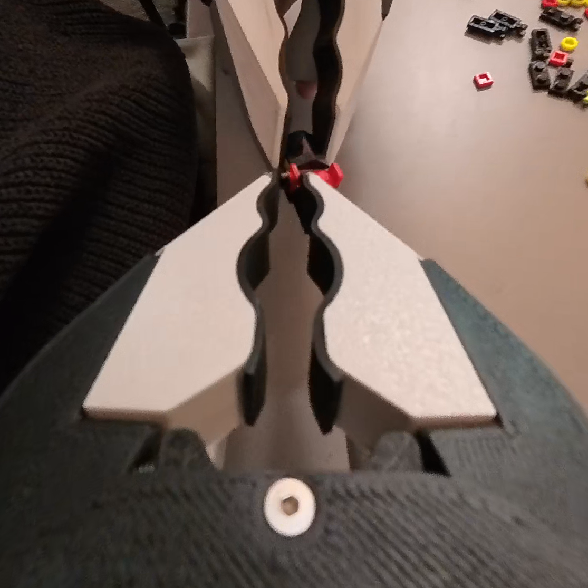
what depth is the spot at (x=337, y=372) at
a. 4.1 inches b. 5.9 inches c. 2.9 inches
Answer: c
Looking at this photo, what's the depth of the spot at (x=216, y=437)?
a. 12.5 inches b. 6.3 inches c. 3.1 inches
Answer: c
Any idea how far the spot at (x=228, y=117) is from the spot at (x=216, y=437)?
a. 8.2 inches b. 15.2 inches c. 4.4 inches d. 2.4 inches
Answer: a
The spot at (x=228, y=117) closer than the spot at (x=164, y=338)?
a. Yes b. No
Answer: b
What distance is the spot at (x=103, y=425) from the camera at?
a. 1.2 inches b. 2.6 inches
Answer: b
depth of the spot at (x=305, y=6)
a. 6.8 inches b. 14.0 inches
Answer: a
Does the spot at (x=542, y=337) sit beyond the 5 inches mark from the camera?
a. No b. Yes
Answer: b
